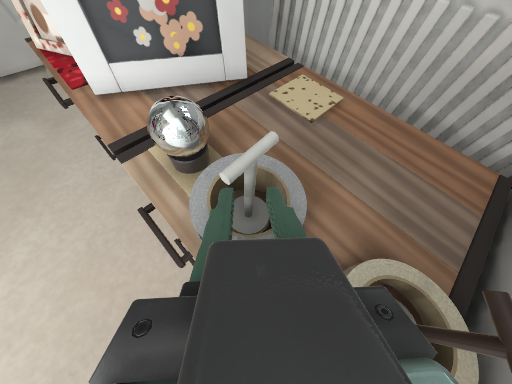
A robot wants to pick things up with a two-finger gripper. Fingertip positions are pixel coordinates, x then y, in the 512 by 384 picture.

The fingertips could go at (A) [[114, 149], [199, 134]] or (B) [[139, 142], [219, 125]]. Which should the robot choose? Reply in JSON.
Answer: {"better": "B", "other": "finger_hits_object"}

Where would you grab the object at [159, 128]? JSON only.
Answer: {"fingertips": [[137, 139], [218, 118]]}

